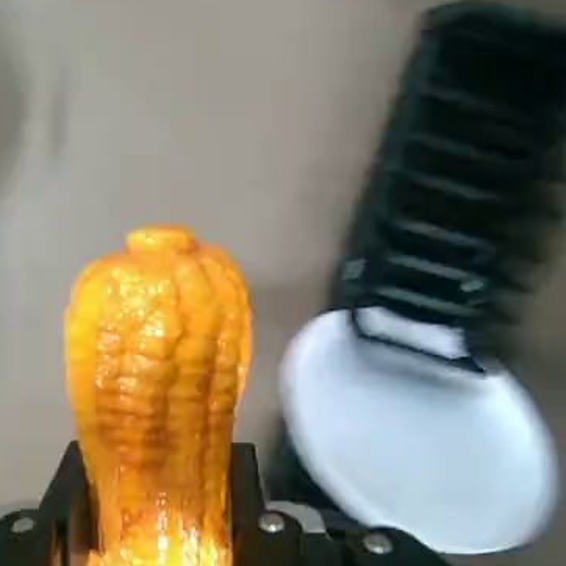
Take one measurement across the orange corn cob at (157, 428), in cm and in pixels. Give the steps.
Physical size ≈ 3.5 cm
Edges: (78, 428), (232, 428)
Size in pixels = 232 - 78 = 154 px
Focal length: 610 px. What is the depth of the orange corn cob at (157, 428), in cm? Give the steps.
Depth = focal length × physical size / size in pixels = 610 × 3.5 / 154 = 13.9 cm
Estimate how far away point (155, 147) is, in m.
0.449
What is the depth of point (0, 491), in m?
0.531
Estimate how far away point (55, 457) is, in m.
0.522
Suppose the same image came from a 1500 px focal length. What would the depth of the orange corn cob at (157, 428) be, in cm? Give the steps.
Depth = focal length × physical size / size in pixels = 1500 × 3.5 / 154 = 34.1 cm
